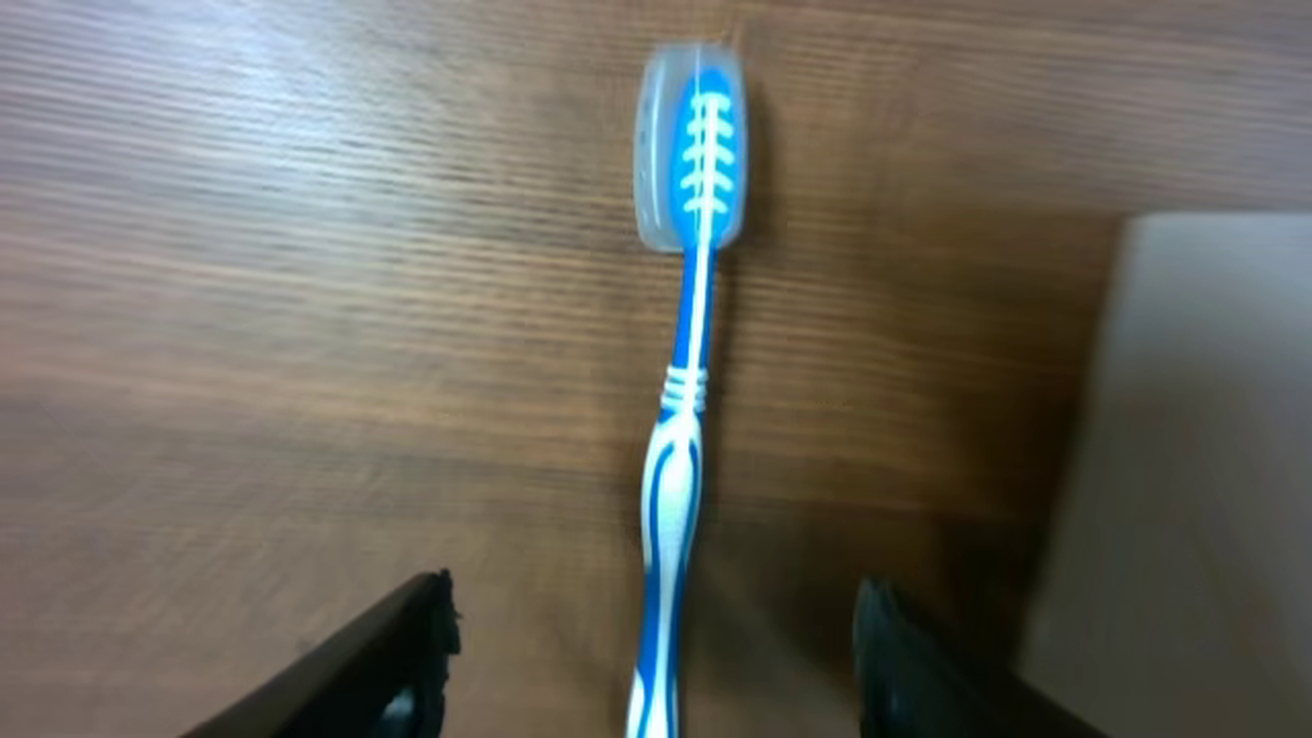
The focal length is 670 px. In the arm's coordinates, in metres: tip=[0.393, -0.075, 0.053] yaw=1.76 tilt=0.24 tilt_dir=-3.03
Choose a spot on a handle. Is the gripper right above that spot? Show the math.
Handle: pixel (677, 515)
Where the gripper would land: (650, 482)
Gap right in the image ≈ 0.006 m
Gap up in the image ≈ -0.007 m
Image right, in the arm's axes = (cos(yaw), sin(yaw)) = (cos(1.76), sin(1.76)) = (-0.188, 0.982)
Image up, in the arm's axes = (-sin(yaw), cos(yaw)) = (-0.982, -0.188)
Move = gap right * image right + gap up * image up = 0.006 * (-0.188, 0.982) + (-0.007) * (-0.982, -0.188) = (0.006, 0.007) m
Target = tip + move = (0.393, -0.075) + (0.006, 0.007) = (0.399, -0.068) m
Distance to move = sqrt(0.006^2 + 0.007^2) = 0.009 m
Lined up (within 0.02 m)? 0.009 < 0.02, so yes
